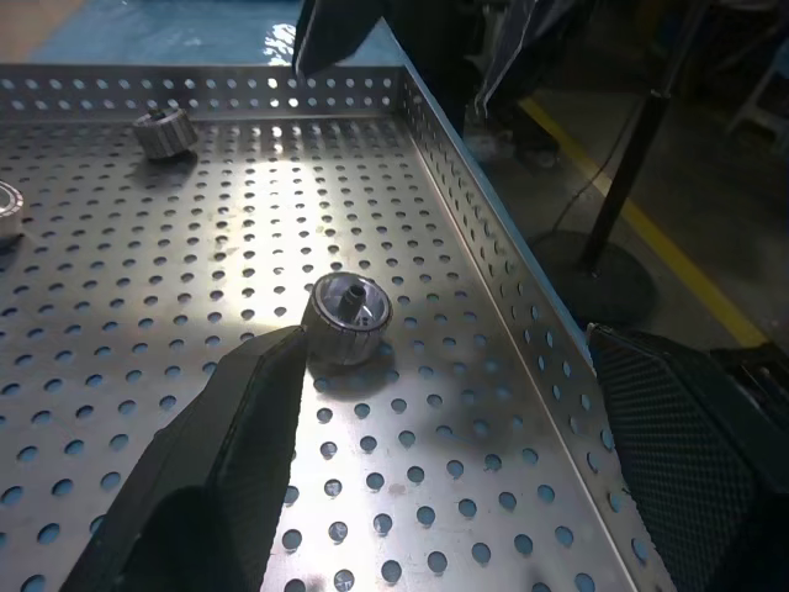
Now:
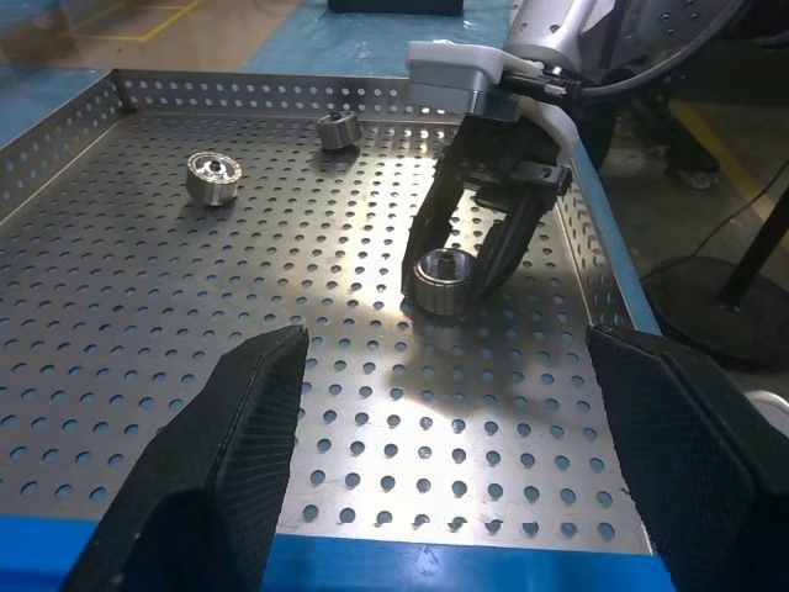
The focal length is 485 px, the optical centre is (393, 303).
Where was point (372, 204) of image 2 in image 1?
[222, 224]
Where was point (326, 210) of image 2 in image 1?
[158, 239]
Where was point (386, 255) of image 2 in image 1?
[248, 292]
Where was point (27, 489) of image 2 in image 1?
out of view
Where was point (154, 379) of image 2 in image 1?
out of view
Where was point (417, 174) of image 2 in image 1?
[275, 181]
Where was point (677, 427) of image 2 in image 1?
on the gripper
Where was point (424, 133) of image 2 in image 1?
[277, 131]
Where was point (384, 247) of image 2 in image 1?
[244, 281]
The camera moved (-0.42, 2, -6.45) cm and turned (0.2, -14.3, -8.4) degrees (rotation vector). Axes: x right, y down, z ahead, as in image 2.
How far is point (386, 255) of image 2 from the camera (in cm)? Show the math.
In image 1: (248, 292)
Lens distortion: small
Corrected for the turn = (248, 292) rotated by (-0.2, 14.3, 8.4) degrees = (376, 283)
Shift in y = 283 - 255 = 28 px
Pixels from centre = 283 - 303 = -20 px
Depth = (focal length * move down - pixels from centre * move ahead) / shift = (485 * 2 - (-20) * (-6.45)) / 28 = (970 - 129) / 28 = 841 / 28 = 30.0 cm
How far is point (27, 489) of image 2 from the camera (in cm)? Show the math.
In image 1: out of view, so can't triangulate
Depth ~ 19.8 cm
